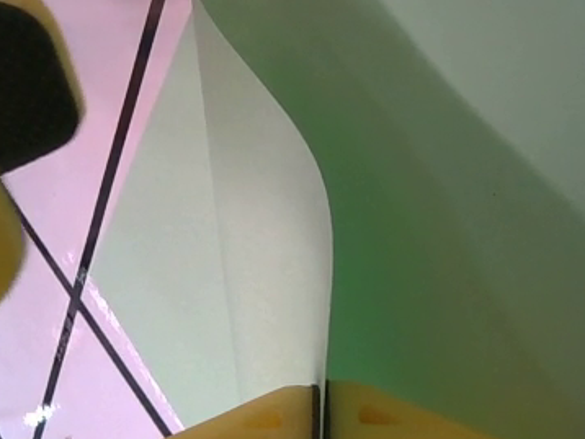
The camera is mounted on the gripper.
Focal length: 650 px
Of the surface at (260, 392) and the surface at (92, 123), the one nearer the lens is the surface at (260, 392).
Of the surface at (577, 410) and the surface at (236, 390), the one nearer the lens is the surface at (577, 410).
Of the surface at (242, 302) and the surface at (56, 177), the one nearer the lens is the surface at (242, 302).
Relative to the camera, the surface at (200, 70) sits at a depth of 0.12 m.
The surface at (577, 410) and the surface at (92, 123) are 0.12 m apart.
